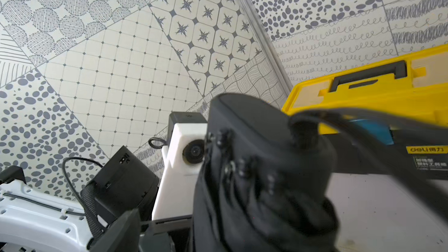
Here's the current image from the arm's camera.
### So how far away from us is the yellow-and-black toolbox at column 394, row 89 in this picture?
(a) 20 centimeters
(b) 35 centimeters
b

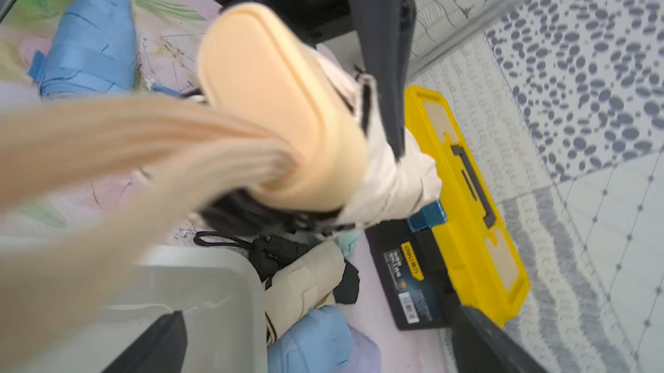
### So how far away from us is the yellow-and-black toolbox at column 465, row 191 in this picture?
(a) 24 centimeters
(b) 47 centimeters
(c) 93 centimeters
(d) 184 centimeters
b

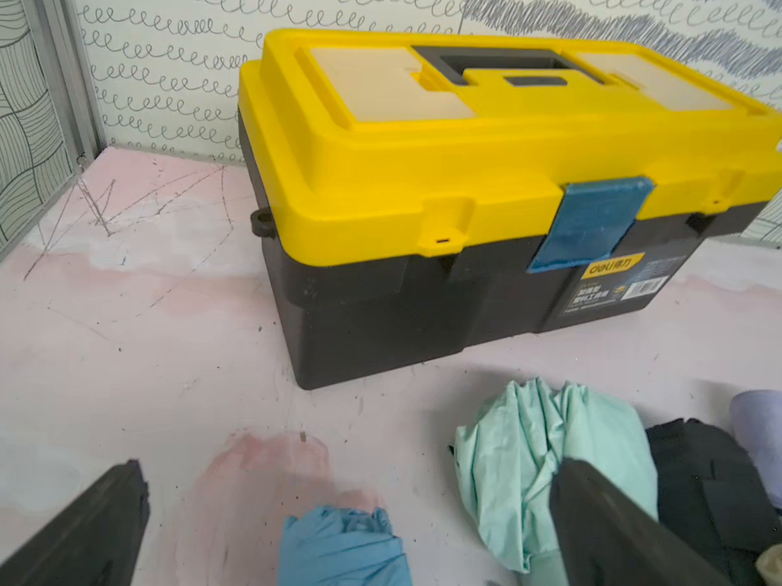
### So how far away from us is the light blue umbrella at column 342, row 570 in this picture?
(a) 18 centimeters
(b) 30 centimeters
a

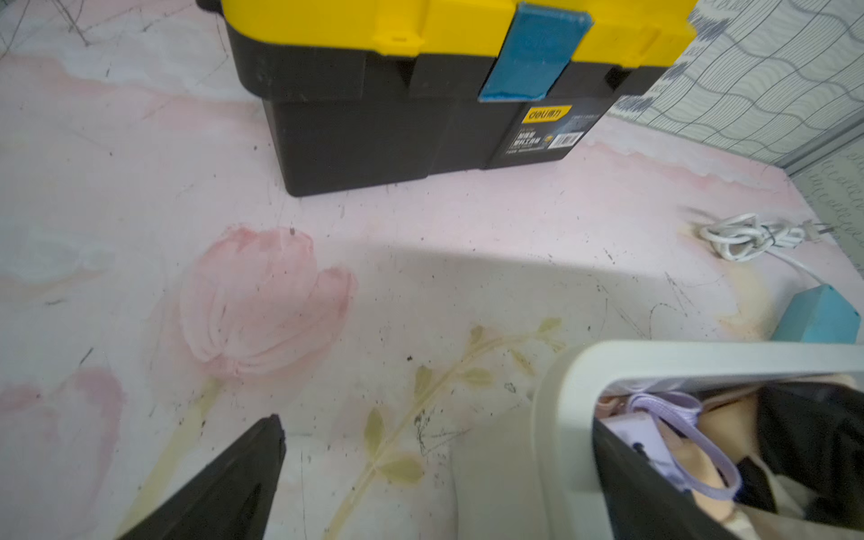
### So how far away from us is the yellow-and-black toolbox at column 444, row 93 in this picture?
(a) 124 centimeters
(b) 68 centimeters
(c) 20 centimeters
(d) 37 centimeters
c

